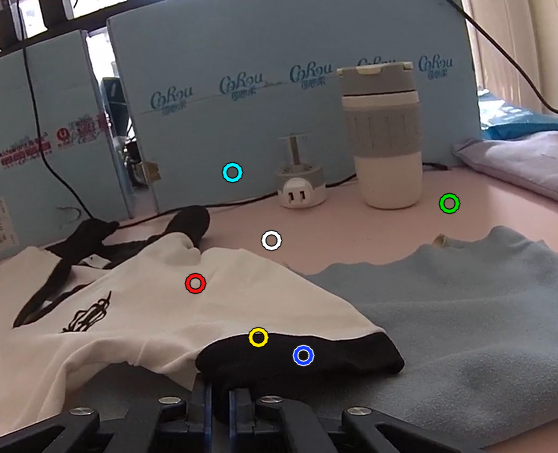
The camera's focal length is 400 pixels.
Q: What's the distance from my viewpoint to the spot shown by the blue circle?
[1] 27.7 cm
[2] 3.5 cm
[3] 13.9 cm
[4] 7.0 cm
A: [3]
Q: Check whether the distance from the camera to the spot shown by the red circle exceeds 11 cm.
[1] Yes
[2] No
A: [1]
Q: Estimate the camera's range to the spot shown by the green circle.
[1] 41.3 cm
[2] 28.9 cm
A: [1]
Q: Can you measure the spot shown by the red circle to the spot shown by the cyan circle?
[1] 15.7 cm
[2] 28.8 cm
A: [2]
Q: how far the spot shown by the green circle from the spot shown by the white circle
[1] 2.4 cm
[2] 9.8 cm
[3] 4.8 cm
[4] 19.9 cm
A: [4]
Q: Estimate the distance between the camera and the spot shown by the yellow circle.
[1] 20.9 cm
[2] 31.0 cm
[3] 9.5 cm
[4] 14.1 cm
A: [4]
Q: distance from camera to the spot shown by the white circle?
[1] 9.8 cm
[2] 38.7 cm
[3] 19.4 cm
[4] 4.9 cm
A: [2]
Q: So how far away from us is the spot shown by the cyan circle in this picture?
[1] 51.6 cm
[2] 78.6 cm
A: [1]
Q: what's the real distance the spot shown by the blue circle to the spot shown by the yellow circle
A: 1.7 cm.
